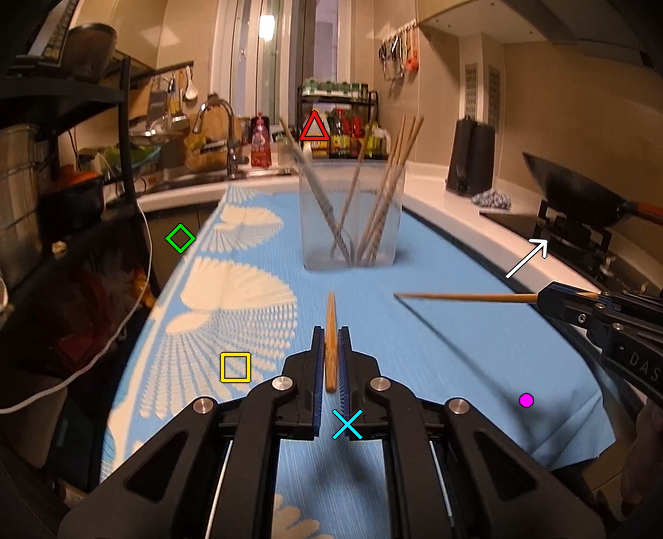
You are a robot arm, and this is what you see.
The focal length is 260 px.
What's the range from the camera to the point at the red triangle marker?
It's 105.3 centimetres away.
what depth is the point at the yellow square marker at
It's 21.3 centimetres away.
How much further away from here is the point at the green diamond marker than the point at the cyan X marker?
Estimated 67.9 centimetres.
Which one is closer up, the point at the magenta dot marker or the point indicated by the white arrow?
The point at the magenta dot marker is closest.
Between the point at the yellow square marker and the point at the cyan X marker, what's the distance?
roughly 18.1 centimetres
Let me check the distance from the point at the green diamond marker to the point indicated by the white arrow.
Around 101.4 centimetres.
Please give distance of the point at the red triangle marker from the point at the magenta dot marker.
About 122.3 centimetres, straight-line.
